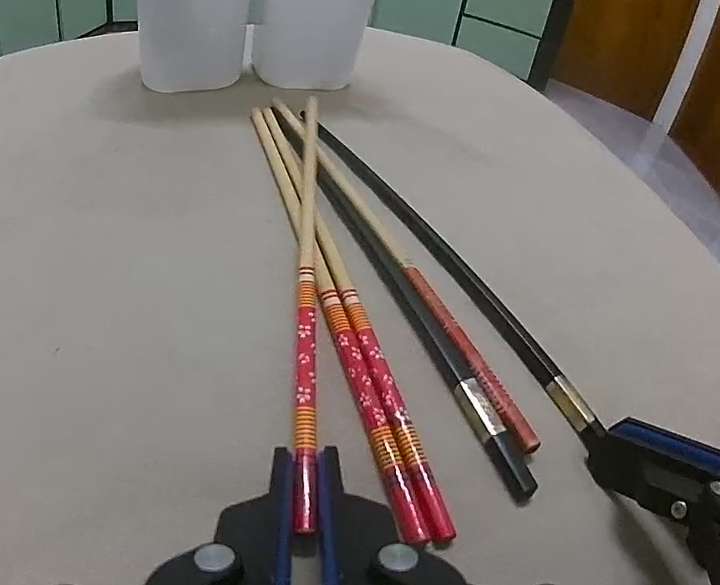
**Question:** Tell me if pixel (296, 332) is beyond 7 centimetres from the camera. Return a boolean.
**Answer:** True

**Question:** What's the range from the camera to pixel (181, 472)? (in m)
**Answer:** Approximately 0.111 metres

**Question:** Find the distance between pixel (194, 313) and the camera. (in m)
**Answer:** Approximately 0.149 metres

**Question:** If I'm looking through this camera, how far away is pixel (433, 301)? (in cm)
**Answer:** Approximately 16.7 centimetres

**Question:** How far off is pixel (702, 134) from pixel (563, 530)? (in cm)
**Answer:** Approximately 302.1 centimetres

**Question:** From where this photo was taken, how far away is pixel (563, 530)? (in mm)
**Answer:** Approximately 118 millimetres

